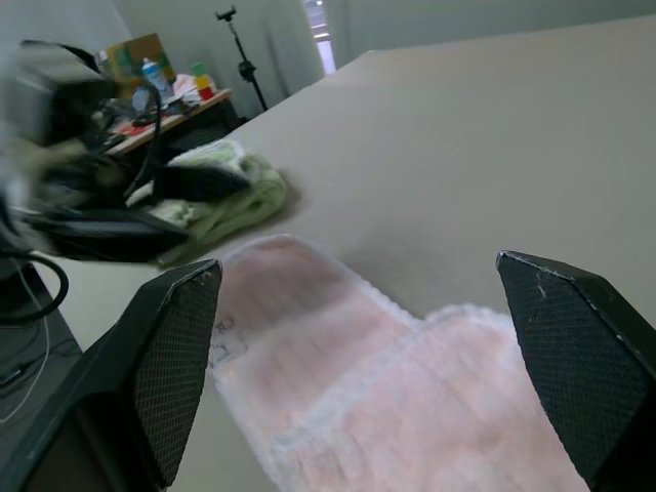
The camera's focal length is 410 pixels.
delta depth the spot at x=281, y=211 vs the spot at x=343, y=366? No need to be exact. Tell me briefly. The spot at x=281, y=211 sits 211 mm further back.
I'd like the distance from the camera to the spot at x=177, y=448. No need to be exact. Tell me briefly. Around 71 mm.
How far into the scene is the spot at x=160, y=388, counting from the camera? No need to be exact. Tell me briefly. I'd say 66 mm.
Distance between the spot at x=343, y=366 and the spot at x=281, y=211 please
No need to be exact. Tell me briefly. Around 244 mm, point to point.
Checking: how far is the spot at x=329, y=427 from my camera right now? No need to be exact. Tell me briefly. Somewhere near 207 mm.
